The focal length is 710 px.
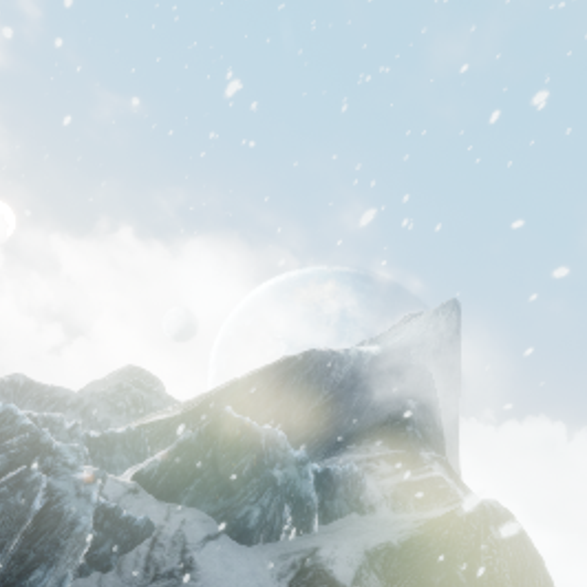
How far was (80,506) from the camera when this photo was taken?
1678cm

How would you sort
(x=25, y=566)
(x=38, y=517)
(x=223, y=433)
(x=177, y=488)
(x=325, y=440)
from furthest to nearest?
(x=325, y=440), (x=223, y=433), (x=177, y=488), (x=38, y=517), (x=25, y=566)

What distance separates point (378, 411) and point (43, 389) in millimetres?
50548

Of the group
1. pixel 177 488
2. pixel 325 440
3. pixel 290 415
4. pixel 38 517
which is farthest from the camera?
pixel 290 415

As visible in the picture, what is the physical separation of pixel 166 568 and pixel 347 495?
9.99 metres

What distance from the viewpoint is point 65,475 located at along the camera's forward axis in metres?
17.9

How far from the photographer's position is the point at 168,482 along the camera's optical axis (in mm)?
22696

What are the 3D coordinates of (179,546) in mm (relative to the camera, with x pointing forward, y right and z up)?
(18944, -3180, -7144)

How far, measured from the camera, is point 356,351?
165ft

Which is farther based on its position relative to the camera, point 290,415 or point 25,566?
point 290,415

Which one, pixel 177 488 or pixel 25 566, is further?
pixel 177 488

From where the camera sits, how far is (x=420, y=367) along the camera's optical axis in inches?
1788

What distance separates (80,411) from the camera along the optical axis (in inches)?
3107

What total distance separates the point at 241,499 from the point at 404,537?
219 inches

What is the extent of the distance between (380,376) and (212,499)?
995 inches

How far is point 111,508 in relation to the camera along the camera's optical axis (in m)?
18.9

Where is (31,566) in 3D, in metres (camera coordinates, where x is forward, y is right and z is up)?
(14.78, -5.66, -5.97)

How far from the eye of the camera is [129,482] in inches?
860

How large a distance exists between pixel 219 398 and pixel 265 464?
1947cm

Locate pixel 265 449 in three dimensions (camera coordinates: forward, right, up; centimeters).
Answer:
(2423, -94, -559)

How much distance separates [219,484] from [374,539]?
546 cm

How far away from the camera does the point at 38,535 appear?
1531cm

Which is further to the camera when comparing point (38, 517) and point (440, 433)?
point (440, 433)
